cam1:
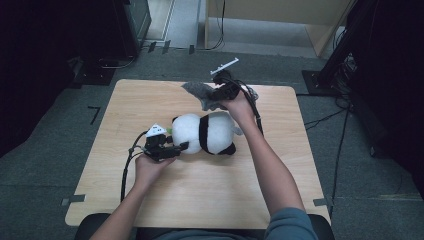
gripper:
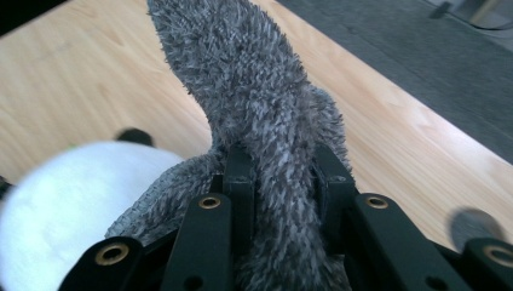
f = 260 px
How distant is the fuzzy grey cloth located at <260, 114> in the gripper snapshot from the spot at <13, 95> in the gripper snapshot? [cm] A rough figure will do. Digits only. 37
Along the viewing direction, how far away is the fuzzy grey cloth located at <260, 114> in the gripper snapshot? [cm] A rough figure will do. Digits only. 9
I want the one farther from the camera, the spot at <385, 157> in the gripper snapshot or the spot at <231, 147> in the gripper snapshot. spot at <385, 157> in the gripper snapshot
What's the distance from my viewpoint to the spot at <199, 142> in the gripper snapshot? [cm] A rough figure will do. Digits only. 28
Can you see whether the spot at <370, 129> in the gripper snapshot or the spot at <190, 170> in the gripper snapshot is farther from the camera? spot at <370, 129> in the gripper snapshot
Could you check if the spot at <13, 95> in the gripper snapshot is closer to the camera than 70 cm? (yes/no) Yes.
